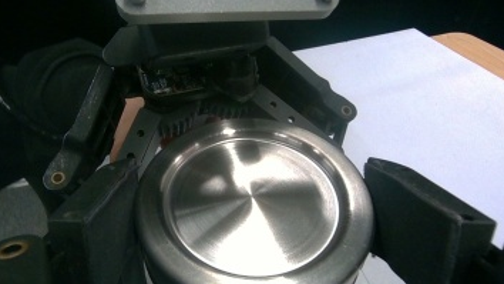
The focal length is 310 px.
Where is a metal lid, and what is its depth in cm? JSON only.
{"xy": [254, 199], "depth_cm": 8.3}
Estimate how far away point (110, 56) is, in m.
0.126
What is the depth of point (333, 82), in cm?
44.3
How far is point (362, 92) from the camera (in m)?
0.420
